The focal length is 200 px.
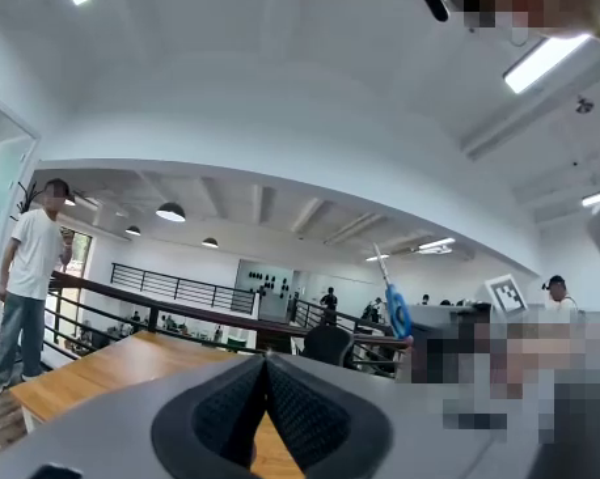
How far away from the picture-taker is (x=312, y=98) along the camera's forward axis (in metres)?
1.900

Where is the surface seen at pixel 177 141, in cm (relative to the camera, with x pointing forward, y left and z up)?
(146.4, 103.6, 89.7)

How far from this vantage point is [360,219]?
557.9cm

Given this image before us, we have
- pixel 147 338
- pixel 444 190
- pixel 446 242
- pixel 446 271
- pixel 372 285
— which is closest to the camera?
pixel 147 338

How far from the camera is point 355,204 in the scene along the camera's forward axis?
187.6cm

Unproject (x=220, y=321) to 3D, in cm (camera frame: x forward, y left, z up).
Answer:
(131.2, 58.5, -61.2)

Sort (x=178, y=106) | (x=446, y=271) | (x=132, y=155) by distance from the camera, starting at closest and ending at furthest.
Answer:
(x=132, y=155)
(x=178, y=106)
(x=446, y=271)

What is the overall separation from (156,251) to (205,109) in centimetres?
664.2

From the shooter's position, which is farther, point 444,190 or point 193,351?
point 444,190

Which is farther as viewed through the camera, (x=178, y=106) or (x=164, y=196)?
(x=164, y=196)

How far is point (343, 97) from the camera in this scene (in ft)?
6.600

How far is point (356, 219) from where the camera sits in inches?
225.38

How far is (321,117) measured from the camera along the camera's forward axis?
73.35 inches

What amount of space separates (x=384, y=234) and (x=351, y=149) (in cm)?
508.8

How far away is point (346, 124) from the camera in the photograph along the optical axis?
1.915m

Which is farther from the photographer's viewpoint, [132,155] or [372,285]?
[372,285]

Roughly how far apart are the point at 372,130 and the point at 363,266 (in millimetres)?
6950

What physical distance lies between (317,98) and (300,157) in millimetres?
834

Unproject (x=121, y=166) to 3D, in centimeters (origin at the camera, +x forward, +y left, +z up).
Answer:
(141.2, 168.1, 77.4)

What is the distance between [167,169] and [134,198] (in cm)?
491.4

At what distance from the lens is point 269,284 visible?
769.0 cm

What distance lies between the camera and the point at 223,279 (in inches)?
269.07

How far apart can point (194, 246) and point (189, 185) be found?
2839 mm
